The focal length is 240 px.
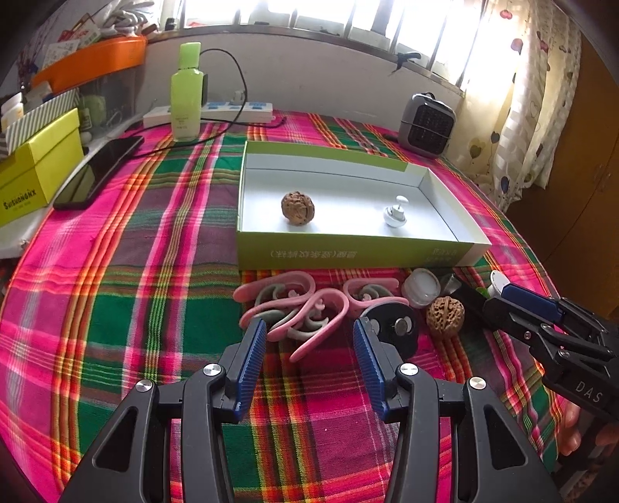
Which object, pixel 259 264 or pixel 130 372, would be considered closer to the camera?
pixel 130 372

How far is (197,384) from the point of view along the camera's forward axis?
67 mm

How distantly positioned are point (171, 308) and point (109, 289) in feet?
0.184

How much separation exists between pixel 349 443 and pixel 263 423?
0.154 ft

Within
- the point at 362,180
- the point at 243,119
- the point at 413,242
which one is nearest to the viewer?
the point at 413,242

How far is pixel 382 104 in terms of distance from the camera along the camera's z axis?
550mm

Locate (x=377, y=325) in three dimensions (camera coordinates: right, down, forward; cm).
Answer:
(3.9, 3.6, 13.0)

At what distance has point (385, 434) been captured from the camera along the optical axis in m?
0.105

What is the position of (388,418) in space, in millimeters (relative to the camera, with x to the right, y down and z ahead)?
(26, 51, 63)

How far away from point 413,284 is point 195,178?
0.759ft

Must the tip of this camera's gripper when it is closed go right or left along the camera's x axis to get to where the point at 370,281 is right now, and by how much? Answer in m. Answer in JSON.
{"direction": "right", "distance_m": 0.040}

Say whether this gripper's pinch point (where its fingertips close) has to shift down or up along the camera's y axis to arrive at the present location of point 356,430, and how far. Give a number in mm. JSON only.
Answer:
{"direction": "down", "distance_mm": 56}

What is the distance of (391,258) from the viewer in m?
0.177

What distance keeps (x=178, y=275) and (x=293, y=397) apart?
109 millimetres

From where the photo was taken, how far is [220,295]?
0.473 ft

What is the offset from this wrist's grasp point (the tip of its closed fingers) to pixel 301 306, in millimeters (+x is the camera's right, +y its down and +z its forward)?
(-5, -10, 3)

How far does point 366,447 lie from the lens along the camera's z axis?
9.9cm

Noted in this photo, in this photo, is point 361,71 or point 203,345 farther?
point 361,71

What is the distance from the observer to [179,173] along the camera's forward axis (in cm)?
22.5

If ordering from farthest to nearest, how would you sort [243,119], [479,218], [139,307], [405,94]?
[405,94] → [243,119] → [479,218] → [139,307]

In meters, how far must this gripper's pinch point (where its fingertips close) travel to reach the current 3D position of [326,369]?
0.028

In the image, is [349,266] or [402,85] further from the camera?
[402,85]

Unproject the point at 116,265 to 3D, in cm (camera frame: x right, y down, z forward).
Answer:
(-14.7, 0.2, 13.7)

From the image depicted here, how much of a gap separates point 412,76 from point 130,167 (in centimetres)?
71.7

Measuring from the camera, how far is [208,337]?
0.411 feet

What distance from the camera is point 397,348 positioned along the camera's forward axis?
0.130 meters

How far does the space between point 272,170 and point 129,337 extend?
0.709 ft
